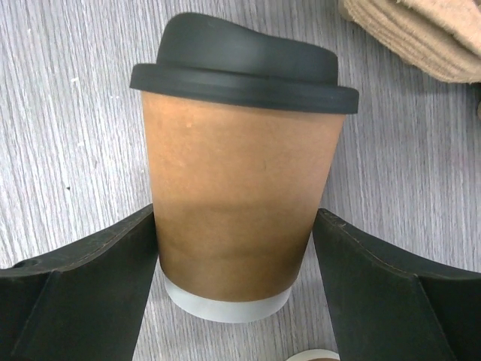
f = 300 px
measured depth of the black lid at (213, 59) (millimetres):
86
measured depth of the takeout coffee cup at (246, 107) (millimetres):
81
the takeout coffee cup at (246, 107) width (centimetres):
6.7
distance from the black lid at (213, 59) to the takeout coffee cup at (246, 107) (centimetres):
1.8
